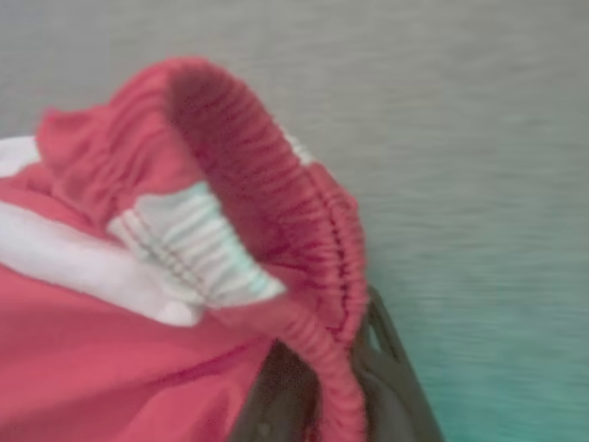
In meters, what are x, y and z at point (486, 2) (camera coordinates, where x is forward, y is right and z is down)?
(0.137, 0.061, -0.070)

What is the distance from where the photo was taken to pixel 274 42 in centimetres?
15.9

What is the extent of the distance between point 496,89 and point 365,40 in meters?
0.047

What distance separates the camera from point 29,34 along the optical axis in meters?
0.214

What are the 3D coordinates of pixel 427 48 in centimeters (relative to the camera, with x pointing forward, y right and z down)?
(13.8, 4.2, -5.5)

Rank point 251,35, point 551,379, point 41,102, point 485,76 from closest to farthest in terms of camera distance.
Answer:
point 551,379 < point 485,76 < point 251,35 < point 41,102

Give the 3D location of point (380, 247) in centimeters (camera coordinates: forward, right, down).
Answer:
(12.1, 2.5, 0.8)

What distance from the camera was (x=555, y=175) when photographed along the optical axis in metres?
0.112

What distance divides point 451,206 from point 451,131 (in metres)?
0.023

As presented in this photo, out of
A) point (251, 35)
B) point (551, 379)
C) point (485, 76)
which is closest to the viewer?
point (551, 379)

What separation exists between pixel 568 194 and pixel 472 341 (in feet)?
0.155

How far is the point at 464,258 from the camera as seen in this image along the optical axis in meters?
0.113

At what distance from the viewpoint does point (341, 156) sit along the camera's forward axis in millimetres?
135

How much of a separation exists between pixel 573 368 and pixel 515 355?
14mm

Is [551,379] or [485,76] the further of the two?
[485,76]

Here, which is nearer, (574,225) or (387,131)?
(574,225)

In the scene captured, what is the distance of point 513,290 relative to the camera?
4.18 inches

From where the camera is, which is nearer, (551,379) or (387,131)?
(551,379)

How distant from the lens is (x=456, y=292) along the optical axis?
111 mm

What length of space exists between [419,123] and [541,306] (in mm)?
63

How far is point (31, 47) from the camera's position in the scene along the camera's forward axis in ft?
0.687

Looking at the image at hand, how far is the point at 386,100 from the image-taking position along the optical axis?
0.446ft

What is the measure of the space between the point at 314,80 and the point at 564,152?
80mm
